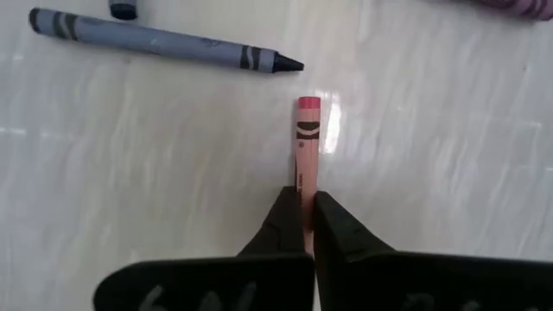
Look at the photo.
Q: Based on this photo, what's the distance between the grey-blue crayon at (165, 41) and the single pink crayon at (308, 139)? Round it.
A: 5 cm.
